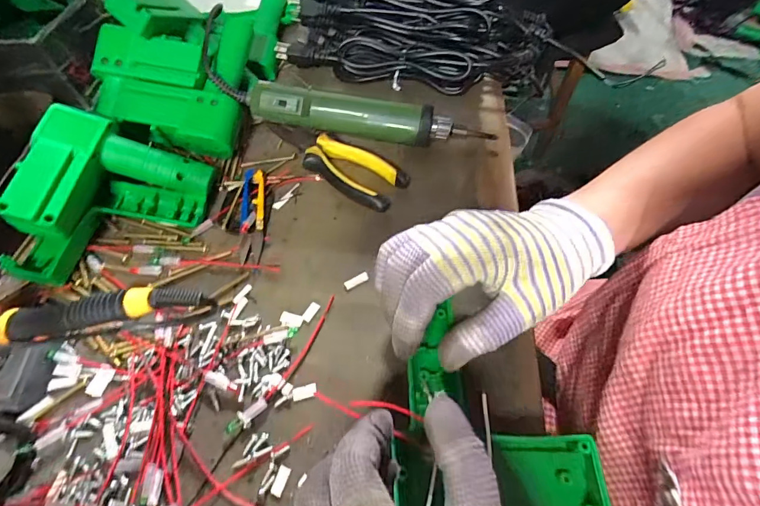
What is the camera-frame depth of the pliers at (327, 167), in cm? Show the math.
Edge pixels: (273, 132), (388, 197)
Real size across the view ≈ 13.3 cm
Apparent size = √((388 − 273)² + (197 − 132)²) = 132 px
Focal length ≈ 410 px
Depth = focal length × real size ÷ apparent size = 410 × 13.3 ÷ 132 = 41.3 cm
